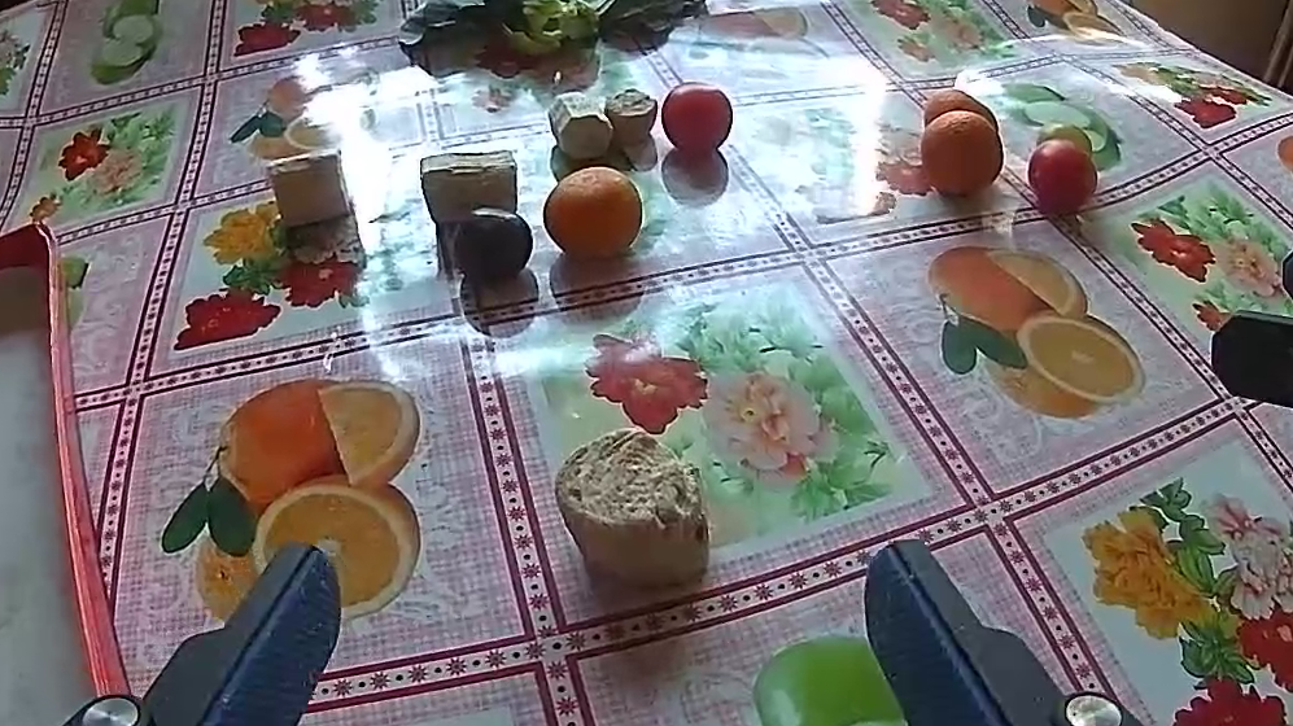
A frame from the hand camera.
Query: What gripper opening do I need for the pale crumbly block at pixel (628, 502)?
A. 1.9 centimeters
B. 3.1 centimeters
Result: B
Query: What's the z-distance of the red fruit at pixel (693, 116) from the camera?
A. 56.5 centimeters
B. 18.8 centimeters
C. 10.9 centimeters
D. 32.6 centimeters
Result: D
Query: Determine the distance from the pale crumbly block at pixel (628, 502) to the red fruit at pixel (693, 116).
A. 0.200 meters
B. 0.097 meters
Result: A
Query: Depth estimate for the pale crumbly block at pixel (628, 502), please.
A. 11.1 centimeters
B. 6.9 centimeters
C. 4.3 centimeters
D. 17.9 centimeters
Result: D
